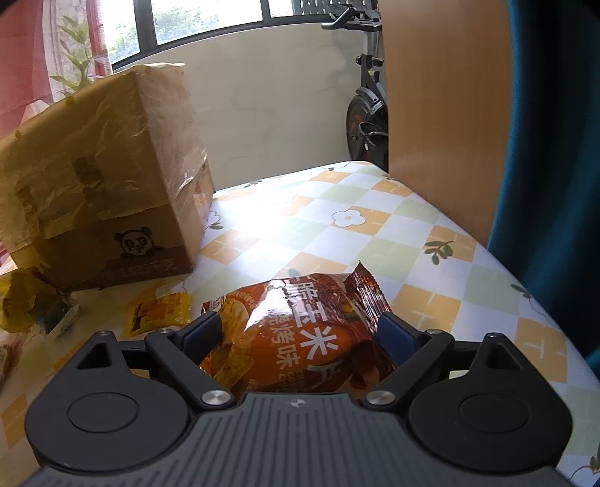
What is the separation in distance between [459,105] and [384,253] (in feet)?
0.647

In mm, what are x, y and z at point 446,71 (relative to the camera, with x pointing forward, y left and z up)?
(249, -179, 212)

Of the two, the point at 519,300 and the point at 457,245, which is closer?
the point at 519,300

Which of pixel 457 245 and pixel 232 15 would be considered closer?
pixel 457 245

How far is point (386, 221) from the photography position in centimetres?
31.0

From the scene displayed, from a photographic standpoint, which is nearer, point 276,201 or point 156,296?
point 156,296

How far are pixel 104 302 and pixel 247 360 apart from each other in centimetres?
24.7

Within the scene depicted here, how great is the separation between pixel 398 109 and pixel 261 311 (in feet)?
1.364

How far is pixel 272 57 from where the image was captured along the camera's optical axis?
1266 mm

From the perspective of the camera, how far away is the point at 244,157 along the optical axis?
156.4 cm

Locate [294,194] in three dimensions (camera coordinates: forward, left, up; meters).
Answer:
(0.399, 0.004, 0.077)

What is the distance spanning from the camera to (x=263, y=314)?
11.9 cm

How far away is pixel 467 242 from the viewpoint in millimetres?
261

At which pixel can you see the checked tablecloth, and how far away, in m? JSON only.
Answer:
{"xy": [375, 240], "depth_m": 0.284}

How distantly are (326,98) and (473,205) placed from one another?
1.414 m

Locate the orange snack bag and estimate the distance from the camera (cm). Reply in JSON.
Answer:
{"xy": [300, 333], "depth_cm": 11.0}

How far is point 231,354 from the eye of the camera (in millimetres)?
108

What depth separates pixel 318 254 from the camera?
0.907 feet

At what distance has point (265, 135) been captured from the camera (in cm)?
151.3
